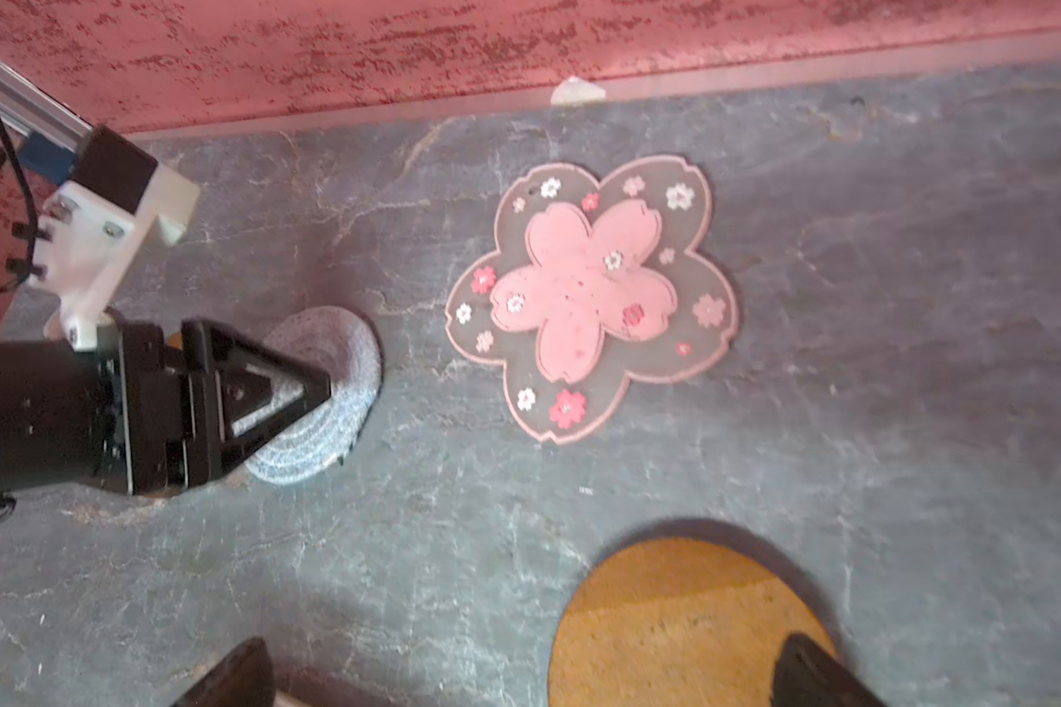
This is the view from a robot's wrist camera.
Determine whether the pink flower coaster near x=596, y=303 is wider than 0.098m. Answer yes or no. Yes
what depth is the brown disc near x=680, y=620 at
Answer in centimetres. 21.0cm
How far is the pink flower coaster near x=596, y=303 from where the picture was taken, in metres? 0.277m
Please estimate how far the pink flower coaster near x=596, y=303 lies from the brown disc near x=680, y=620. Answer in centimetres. 14.3cm
